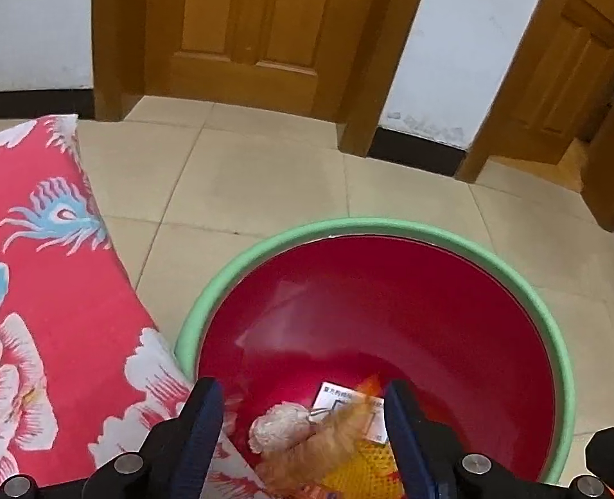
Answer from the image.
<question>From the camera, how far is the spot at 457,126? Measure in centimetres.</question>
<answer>126.9 centimetres</answer>
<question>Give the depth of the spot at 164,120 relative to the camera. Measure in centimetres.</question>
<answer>129.9 centimetres</answer>
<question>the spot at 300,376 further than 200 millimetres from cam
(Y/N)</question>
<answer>Y</answer>
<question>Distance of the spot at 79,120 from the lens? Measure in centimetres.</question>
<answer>123.3 centimetres</answer>
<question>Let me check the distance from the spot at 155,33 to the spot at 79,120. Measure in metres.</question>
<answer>0.419 metres</answer>
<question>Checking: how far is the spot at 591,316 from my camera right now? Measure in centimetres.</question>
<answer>108.9 centimetres</answer>
